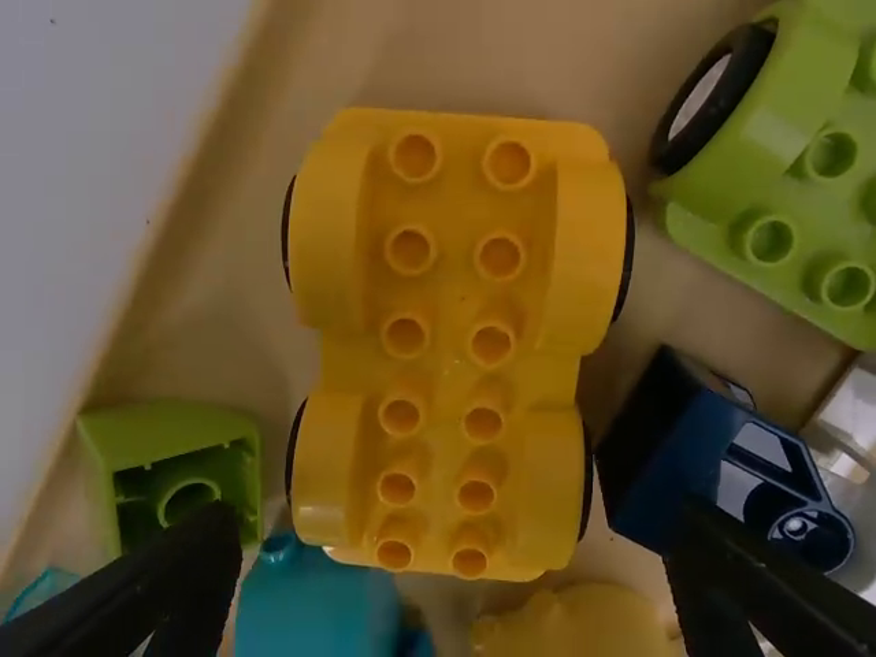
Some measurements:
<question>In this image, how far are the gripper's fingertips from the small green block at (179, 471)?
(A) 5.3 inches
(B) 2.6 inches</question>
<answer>(B)</answer>
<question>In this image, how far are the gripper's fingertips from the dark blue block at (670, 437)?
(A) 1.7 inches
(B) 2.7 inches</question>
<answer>(A)</answer>
